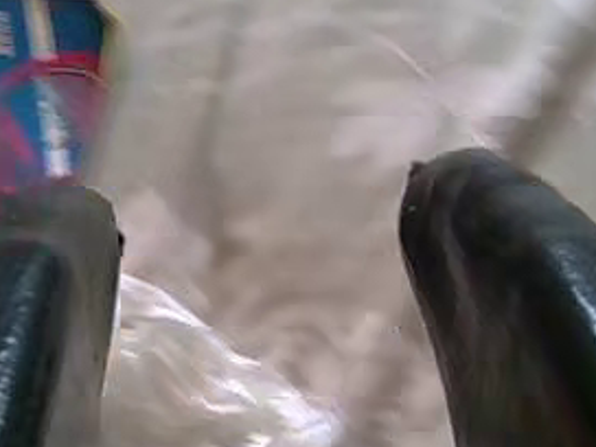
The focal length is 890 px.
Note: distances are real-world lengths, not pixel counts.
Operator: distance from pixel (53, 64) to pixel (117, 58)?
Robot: 24 mm
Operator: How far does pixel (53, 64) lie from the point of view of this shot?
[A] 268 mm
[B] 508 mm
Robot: [A] 268 mm
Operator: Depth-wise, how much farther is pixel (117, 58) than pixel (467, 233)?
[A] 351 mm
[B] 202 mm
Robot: [B] 202 mm
